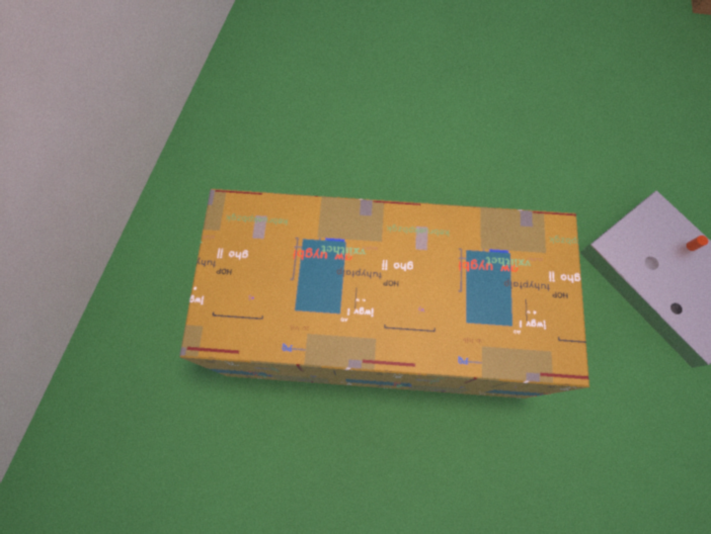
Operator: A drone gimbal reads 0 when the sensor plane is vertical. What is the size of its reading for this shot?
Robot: 72°
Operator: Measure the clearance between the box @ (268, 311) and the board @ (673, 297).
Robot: 46 millimeters
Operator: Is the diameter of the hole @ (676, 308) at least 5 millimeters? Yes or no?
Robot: yes
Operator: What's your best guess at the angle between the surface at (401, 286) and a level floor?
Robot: 0°
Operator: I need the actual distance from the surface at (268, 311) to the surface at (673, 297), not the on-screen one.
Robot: 264 millimeters
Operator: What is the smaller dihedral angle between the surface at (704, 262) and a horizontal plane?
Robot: 0°
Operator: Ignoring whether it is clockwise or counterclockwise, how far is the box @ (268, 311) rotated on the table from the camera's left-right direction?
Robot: 4°
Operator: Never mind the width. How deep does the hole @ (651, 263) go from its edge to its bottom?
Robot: 4 millimeters
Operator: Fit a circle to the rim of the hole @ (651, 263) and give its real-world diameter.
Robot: 9 millimeters
